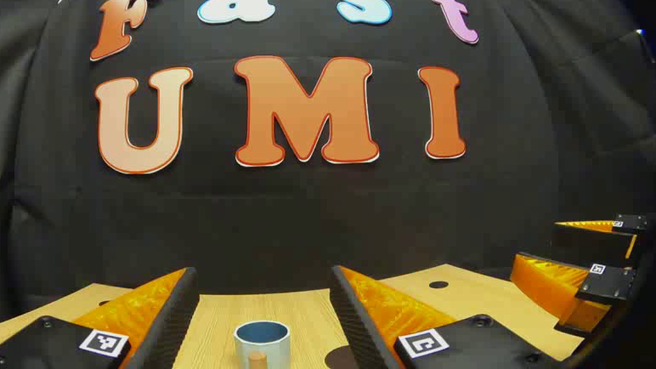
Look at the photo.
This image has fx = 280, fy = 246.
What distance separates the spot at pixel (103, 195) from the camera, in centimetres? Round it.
Maybe 56 centimetres.
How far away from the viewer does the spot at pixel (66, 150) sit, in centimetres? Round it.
Close to 51 centimetres.
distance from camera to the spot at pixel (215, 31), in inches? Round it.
Close to 24 inches.
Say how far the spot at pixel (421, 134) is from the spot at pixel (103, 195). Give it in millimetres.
~940 millimetres
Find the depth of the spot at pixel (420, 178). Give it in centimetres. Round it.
The depth is 78 centimetres.
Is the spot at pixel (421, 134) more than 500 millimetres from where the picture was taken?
Yes.
